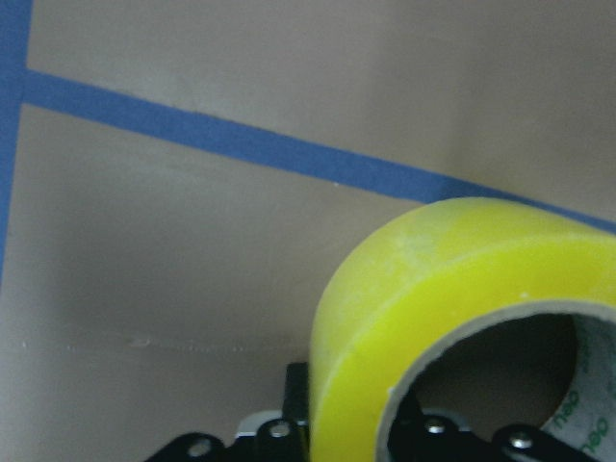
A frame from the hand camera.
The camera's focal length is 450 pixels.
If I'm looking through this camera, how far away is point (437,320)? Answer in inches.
3.6 inches

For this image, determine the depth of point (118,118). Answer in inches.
5.3 inches

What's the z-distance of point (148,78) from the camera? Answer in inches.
5.2 inches

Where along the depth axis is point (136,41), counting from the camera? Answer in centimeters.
12.9 centimeters

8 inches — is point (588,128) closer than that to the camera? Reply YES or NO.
YES

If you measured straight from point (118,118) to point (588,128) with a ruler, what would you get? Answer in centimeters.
14.3 centimeters

